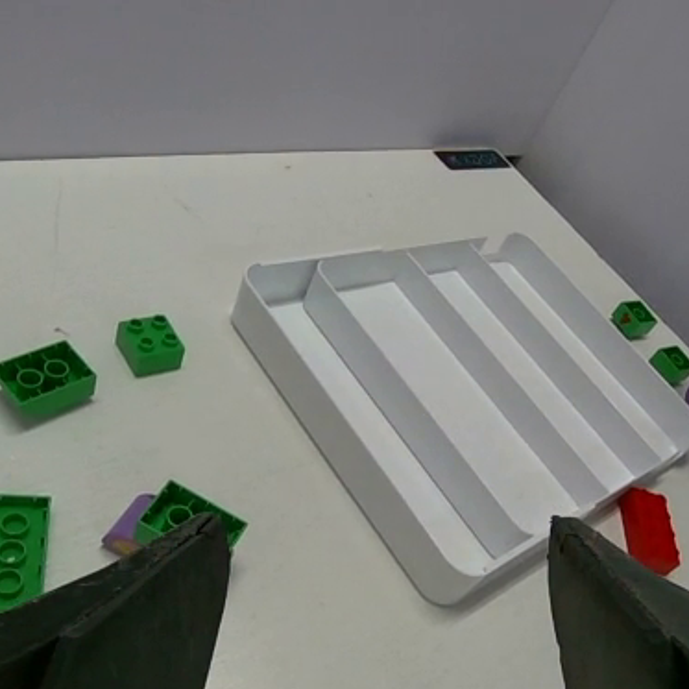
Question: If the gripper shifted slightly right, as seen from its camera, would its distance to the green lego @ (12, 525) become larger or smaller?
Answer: Larger.

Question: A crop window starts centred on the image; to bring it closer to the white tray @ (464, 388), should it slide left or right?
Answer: Right.

